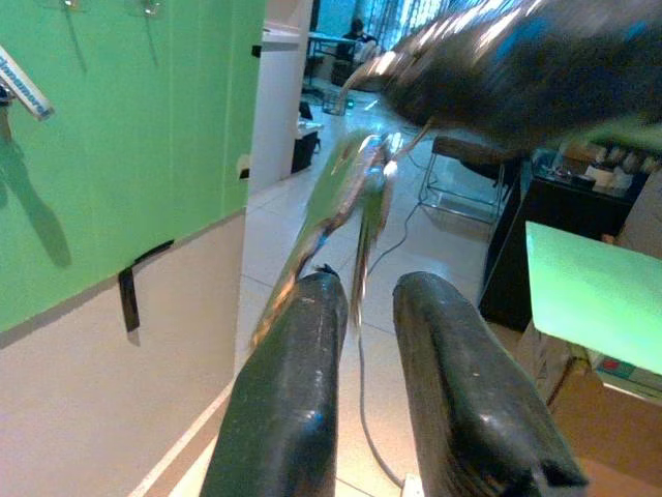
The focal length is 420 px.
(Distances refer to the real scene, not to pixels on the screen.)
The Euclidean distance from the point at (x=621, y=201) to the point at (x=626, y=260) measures 0.470 m.
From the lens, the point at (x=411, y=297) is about 0.086 m away.
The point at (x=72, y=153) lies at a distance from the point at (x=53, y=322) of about 0.169 m.
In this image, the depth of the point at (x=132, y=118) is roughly 0.413 m.
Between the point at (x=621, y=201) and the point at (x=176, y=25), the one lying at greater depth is the point at (x=621, y=201).
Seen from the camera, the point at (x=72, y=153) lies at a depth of 0.364 m.
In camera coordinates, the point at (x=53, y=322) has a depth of 0.410 m.
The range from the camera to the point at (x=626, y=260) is 0.812 m.
